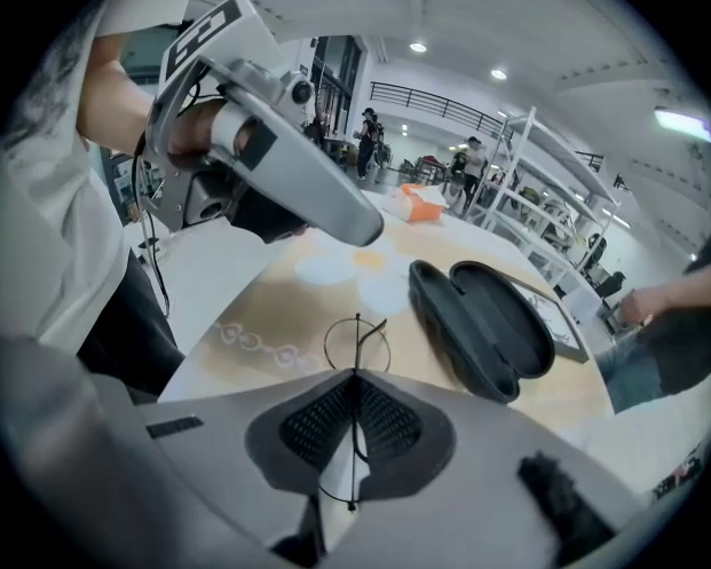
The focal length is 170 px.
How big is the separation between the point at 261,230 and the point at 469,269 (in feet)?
0.84

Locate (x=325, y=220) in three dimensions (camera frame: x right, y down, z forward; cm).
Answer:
(-1.5, -3.3, 8.4)

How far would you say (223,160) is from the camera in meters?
0.07

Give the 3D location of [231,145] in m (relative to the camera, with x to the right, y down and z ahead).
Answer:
(-0.067, -0.074, 0.065)

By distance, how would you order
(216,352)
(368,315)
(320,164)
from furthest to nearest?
(368,315)
(216,352)
(320,164)

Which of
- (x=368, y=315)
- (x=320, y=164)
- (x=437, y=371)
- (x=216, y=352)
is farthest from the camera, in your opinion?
(x=368, y=315)

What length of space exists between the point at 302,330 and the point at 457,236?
41.8cm

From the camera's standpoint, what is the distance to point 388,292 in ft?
0.64

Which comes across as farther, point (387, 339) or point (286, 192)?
point (387, 339)

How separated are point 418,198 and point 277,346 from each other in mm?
396

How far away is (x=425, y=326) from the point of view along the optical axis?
0.17 metres

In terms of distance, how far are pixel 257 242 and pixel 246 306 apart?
0.12 m

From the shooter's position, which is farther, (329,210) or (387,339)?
(387,339)

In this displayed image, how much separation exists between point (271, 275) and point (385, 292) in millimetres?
132

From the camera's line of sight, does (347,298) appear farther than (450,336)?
Yes

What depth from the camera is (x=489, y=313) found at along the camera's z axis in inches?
6.77

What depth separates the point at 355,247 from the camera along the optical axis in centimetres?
25.7

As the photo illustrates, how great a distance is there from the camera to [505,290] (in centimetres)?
17.9

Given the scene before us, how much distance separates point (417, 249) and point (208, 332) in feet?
1.02

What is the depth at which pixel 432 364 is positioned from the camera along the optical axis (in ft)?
0.45

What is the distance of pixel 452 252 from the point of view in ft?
1.02

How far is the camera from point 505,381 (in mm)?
103

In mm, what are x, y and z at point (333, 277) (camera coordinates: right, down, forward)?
(-25, -8, 199)
